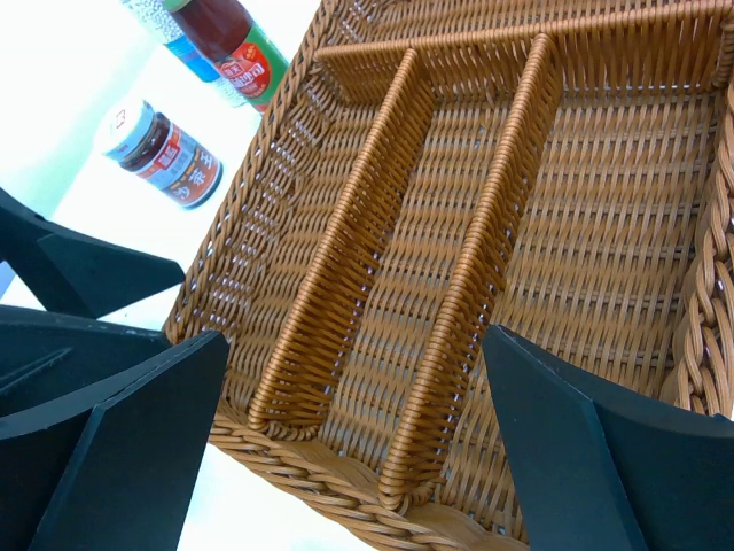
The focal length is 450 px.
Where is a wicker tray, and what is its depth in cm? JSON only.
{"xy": [462, 167], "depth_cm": 29.9}
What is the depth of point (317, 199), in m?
0.353
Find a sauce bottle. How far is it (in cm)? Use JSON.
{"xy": [220, 28], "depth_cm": 34.2}
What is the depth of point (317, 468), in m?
0.213
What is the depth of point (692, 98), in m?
0.238
